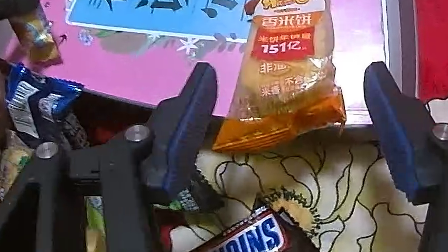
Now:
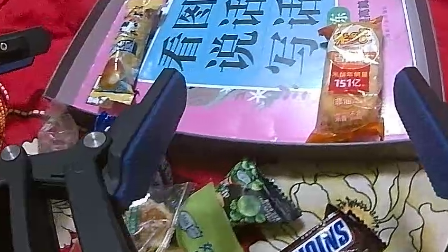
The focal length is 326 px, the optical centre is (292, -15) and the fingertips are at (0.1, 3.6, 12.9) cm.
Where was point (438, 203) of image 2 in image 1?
[397, 203]
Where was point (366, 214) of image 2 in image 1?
[305, 212]
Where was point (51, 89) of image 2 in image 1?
out of view
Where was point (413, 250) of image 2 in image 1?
out of view
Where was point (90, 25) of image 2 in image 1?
out of view
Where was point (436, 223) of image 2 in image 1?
[392, 229]
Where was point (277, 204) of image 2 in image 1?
[196, 189]
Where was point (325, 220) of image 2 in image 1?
[252, 216]
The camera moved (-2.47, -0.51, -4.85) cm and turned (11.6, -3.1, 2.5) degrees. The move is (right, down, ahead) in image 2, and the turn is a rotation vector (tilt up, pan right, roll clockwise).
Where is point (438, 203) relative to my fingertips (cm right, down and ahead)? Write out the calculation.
Same point in image 1: (397, 203)
Lens distortion: too large to triangulate
Estimated depth ≈ 14.2 cm
Right of the camera ≈ 8.4 cm
Down from the camera ≈ 12.5 cm
Offset = (right, down, depth) - fingertips = (8.4, 12.5, 14.2) - (0.1, 3.6, 12.9) = (8.3, 8.9, 1.3) cm
Would the fingertips close on that exact spot? no
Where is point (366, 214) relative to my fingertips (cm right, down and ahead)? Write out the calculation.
Same point in image 1: (305, 212)
Lens distortion: too large to triangulate
Estimated depth ≈ 14.6 cm
Right of the camera ≈ 4.2 cm
Down from the camera ≈ 12.9 cm
Offset = (right, down, depth) - fingertips = (4.2, 12.9, 14.6) - (0.1, 3.6, 12.9) = (4.1, 9.3, 1.7) cm
Would the fingertips close on that exact spot? no
